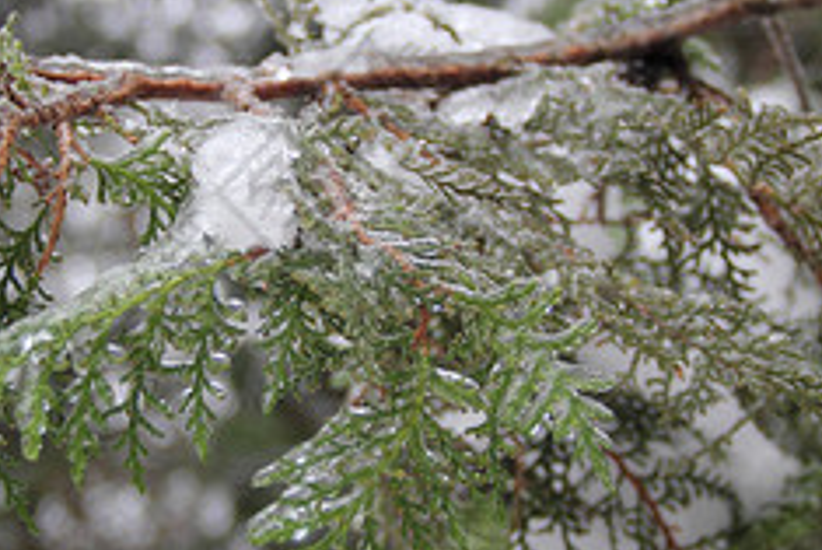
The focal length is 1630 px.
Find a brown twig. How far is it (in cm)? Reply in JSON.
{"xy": [589, 43], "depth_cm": 35.3}
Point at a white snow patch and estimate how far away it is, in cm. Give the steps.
Pixel: (411, 26)
Edges: (320, 26), (550, 33)
Size in the image = sqrt((550 - 320)^2 + (33 - 26)^2) = 230 px
Real size ≈ 5.3 cm
Depth = focal length * real size / size in the image = 1630 * 5.3 / 230 = 37.6 cm
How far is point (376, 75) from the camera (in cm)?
32.2
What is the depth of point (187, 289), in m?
0.244
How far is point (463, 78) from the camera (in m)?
0.329
